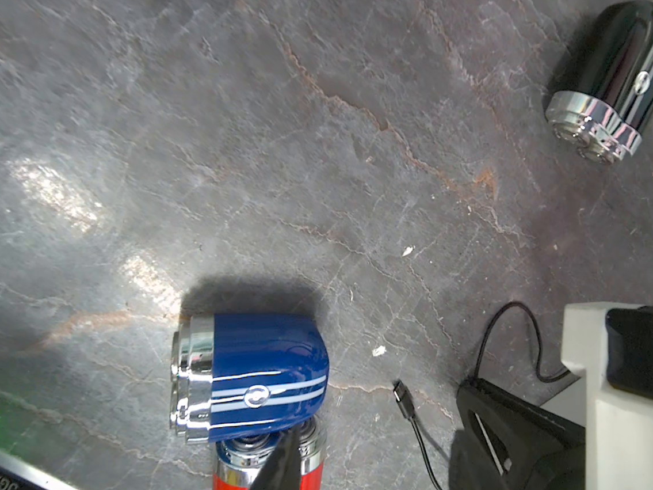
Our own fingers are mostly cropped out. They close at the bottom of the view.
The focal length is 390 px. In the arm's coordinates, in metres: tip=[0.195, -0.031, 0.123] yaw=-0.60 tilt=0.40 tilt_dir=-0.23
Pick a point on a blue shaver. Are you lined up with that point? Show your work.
Blue shaver: pixel (250, 378)
Going straight down, the gripper lands at: (290, 278)
Error right in the image ≈ -0.025 m
Error up in the image ≈ -0.028 m
Image right, in the arm's axes = (cos(yaw), sin(yaw)) = (cos(-0.60), sin(-0.60)) = (0.825, -0.565)
Image up, in the arm's axes = (-sin(yaw), cos(yaw)) = (0.565, 0.825)
Move = error right · image right + error up · image up = -0.025 · (0.825, -0.565) + (-0.028) · (0.565, 0.825) = (-0.036, -0.009) m
Target = tip + move = (0.195, -0.031) + (-0.036, -0.009) = (0.159, -0.040) m
Length of the move = √((-0.036)² + (-0.009)²) = 0.037 m
Lined up (within 0.02 m)? 0.037 ≥ 0.02, so no
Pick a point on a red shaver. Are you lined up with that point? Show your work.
Red shaver: pixel (310, 485)
Going straight down, the gripper lands at: (290, 278)
Error right in the image ≈ -0.001 m
Error up in the image ≈ -0.101 m
Image right, in the arm's axes = (cos(yaw), sin(yaw)) = (cos(-0.60), sin(-0.60)) = (0.825, -0.565)
Image up, in the arm's axes = (-sin(yaw), cos(yaw)) = (0.565, 0.825)
Move = error right · image right + error up · image up = -0.001 · (0.825, -0.565) + (-0.101) · (0.565, 0.825) = (-0.058, -0.083) m
Target = tip + move = (0.195, -0.031) + (-0.058, -0.083) = (0.137, -0.114) m
Length of the move = √((-0.058)² + (-0.083)²) = 0.101 m
Lined up (within 0.02 m)? 0.101 ≥ 0.02, so no
